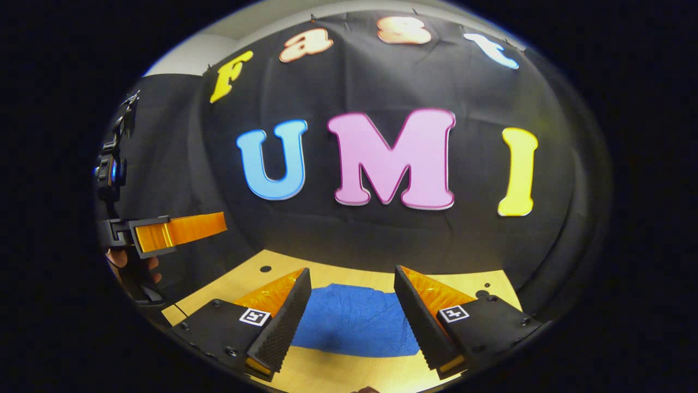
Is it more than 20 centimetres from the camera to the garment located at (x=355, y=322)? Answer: yep
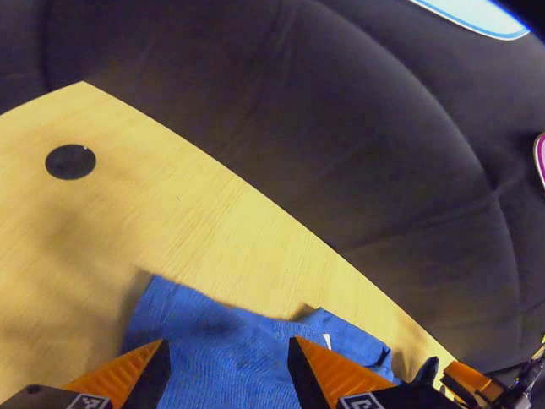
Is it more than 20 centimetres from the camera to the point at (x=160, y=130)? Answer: yep
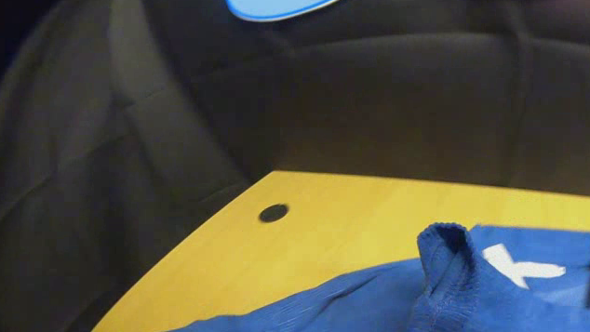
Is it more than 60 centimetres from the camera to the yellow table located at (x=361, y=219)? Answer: nope
